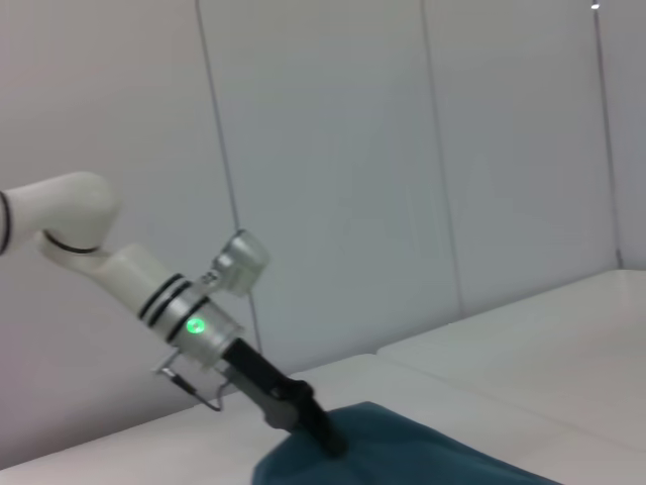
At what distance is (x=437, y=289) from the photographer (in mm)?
1092

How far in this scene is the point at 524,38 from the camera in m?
1.118

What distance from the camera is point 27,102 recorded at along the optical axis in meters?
0.811

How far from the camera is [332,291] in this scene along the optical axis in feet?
3.299

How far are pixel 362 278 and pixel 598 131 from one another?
0.569 metres

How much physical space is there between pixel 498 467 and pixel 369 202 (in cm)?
53.4

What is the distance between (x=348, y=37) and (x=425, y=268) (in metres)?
0.408

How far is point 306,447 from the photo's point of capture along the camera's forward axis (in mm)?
607

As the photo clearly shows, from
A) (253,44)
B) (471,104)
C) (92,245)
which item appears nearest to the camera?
(92,245)

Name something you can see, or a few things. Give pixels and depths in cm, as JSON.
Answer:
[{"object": "pale panelled wall", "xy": [404, 152], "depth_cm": 104.1}]

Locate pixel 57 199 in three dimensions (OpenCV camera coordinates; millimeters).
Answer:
(-235, -39, 533)

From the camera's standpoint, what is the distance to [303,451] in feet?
1.990

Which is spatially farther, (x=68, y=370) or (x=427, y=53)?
(x=427, y=53)

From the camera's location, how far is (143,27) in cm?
86.0

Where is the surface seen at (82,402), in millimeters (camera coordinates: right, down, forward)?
(-340, 218, 851)

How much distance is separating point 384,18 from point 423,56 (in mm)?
93

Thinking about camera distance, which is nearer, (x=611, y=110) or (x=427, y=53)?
(x=427, y=53)

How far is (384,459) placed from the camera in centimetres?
59.7
